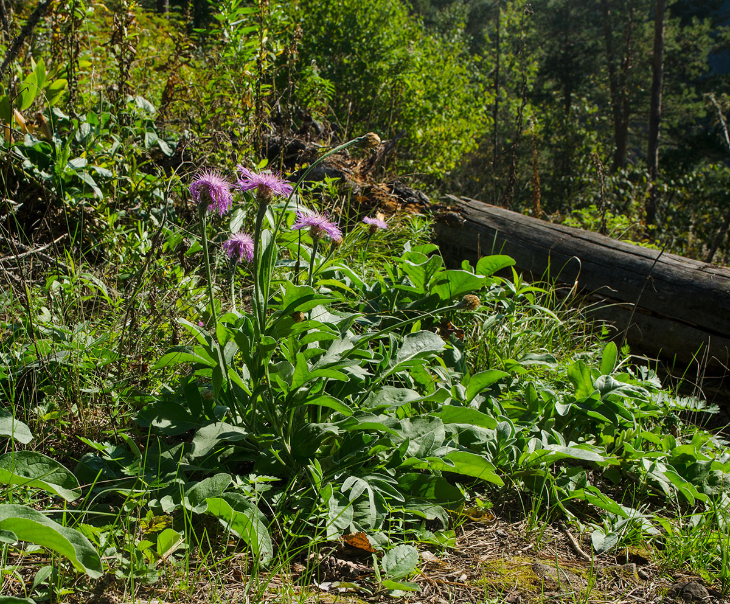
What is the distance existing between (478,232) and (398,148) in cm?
400

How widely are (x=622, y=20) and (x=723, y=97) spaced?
11.6 meters

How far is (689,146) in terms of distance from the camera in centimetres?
1727

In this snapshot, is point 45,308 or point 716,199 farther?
point 716,199

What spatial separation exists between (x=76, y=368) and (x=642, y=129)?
2907cm

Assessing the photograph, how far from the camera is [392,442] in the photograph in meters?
1.75

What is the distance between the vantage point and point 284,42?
6.61 metres

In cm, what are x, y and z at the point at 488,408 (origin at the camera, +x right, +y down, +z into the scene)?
(48, 41, 212)

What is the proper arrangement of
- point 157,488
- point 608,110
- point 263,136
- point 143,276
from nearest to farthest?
point 157,488, point 143,276, point 263,136, point 608,110

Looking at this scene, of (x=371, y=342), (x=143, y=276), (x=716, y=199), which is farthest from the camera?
(x=716, y=199)

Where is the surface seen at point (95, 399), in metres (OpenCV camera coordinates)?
(-0.94, 0.34, 1.91)

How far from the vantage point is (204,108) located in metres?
3.71

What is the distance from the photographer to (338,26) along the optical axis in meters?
7.53

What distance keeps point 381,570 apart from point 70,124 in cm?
271

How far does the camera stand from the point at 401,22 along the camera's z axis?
803 cm

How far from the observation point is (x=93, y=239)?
2.76 metres

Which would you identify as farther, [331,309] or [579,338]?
[579,338]

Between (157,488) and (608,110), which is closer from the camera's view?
(157,488)

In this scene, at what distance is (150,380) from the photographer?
6.52 feet

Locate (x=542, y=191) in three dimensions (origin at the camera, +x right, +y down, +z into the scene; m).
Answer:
(5.84, -3.65, 18.09)

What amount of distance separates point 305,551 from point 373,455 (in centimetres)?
36

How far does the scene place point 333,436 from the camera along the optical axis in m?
1.77

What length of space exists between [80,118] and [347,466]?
8.22 ft
